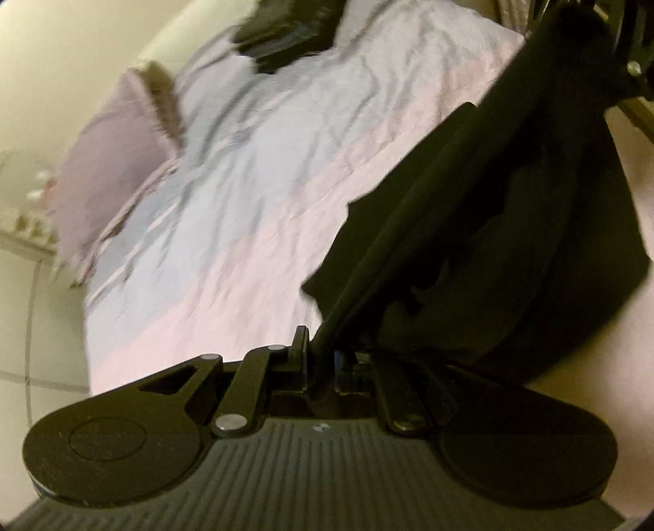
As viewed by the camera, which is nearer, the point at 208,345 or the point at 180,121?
the point at 208,345

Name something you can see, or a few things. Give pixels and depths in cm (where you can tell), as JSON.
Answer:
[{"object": "mauve pillow", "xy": [106, 184], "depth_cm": 77.4}, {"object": "black garment", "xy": [482, 229]}]

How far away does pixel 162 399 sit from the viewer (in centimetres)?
6.5

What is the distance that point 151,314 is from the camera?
659 millimetres

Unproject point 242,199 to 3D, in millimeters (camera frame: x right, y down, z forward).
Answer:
(-156, -132, 556)

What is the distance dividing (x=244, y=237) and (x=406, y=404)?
19.34 inches

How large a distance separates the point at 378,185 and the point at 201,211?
42.3 centimetres

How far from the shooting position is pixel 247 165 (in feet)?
1.893

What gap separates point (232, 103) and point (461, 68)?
57.1cm

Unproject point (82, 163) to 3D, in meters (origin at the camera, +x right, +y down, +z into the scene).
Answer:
(-0.765, -0.336, 0.690)

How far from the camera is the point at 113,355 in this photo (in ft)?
2.484

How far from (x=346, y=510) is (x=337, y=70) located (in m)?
0.639

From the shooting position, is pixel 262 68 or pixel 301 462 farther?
pixel 262 68

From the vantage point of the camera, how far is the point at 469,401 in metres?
0.066

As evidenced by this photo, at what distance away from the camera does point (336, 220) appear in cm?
42.1

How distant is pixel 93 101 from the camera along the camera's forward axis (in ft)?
2.860

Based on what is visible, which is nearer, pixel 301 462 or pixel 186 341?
pixel 301 462

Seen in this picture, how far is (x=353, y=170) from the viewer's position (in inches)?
16.78
